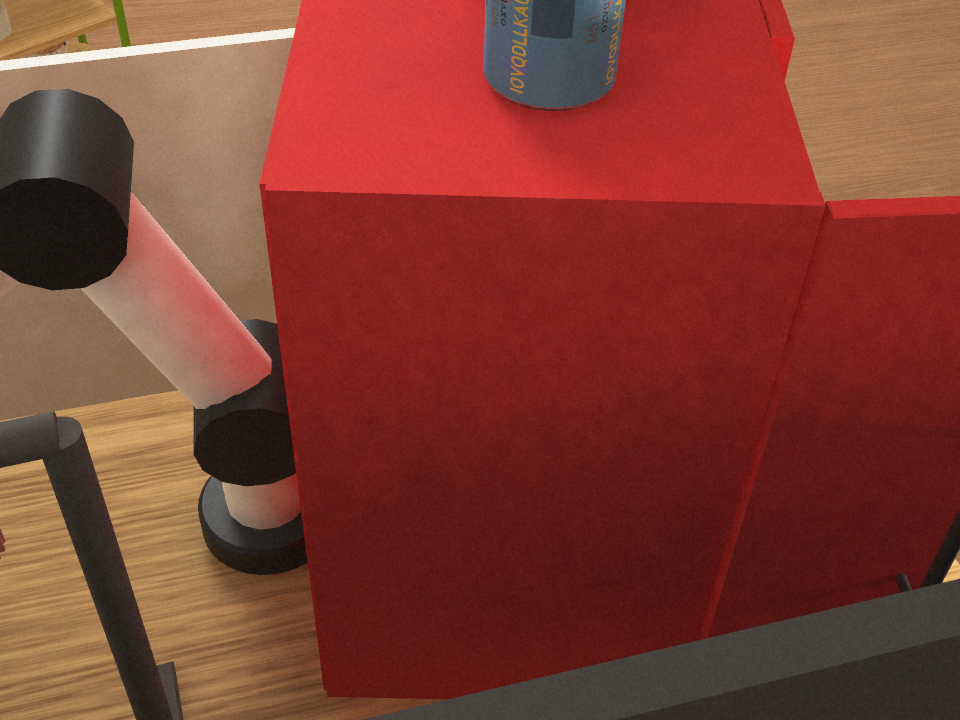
Operator: Distance of the spot at column 339, row 556 from the lens? [m]
Robot: Close to 0.803 metres.
Operator: How much farther from the camera is the spot at column 475, row 626 than the spot at column 695, row 706? [m]
Robot: I'd say 0.482 metres.
Operator: How much distance lies between the spot at column 103, row 617 and the spot at column 339, row 556, point to point? [m]
Robot: I get 0.156 metres.
Operator: Which is the more faraway one, the spot at column 103, row 617 or the spot at column 302, row 593?
Robot: Looks like the spot at column 302, row 593.
Operator: please estimate depth for the spot at column 641, row 696
[m]
Robot: Maybe 0.377 metres.
Operator: depth of the spot at column 690, row 603
[m]
Robot: 0.839 metres from the camera.
Operator: How far apart, point to point, are the spot at column 475, row 626 and the spot at column 302, row 593? [m]
Robot: Just about 0.203 metres.
